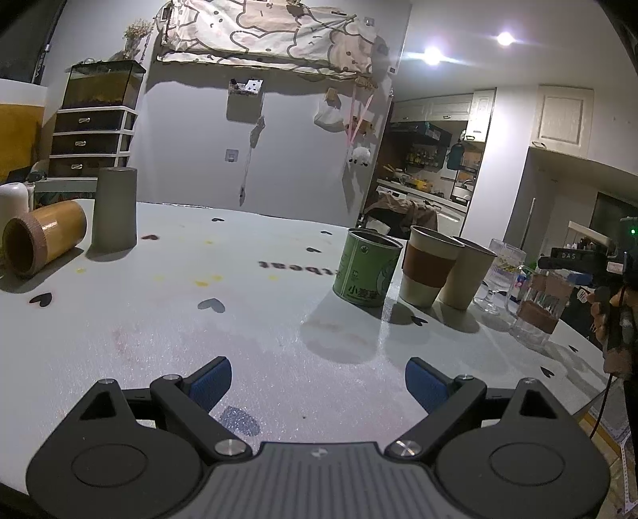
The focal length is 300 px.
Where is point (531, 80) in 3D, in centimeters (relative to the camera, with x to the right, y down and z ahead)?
(139.3, -138.1, 118.7)

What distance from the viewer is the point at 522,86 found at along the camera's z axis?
4.298 ft

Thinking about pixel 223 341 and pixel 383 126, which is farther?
pixel 383 126

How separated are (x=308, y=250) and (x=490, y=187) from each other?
6.059ft

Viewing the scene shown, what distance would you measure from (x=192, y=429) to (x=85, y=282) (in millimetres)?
294

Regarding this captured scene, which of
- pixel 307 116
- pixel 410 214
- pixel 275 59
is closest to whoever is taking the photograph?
pixel 275 59

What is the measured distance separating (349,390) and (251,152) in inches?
46.48

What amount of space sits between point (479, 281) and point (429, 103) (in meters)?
2.870

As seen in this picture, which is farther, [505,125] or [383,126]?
[505,125]

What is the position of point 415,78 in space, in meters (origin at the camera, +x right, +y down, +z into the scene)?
(0.865, -1.906, 2.064)

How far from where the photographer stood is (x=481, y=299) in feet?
1.590

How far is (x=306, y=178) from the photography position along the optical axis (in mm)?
1260

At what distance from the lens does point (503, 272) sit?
1.384 feet

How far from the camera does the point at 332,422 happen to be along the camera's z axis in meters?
0.187

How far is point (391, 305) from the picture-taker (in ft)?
1.272

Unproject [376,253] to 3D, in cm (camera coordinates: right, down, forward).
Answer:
(6.7, -4.5, 33.7)

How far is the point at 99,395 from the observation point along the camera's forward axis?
72 mm

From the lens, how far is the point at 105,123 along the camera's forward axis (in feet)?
2.418

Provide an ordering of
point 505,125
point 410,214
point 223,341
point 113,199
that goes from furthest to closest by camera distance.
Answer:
point 505,125 → point 410,214 → point 113,199 → point 223,341

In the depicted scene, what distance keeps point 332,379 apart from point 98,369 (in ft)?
0.588

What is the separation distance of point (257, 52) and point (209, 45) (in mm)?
205

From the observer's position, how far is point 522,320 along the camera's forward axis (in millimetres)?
391

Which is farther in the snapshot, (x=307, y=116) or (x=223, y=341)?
(x=307, y=116)
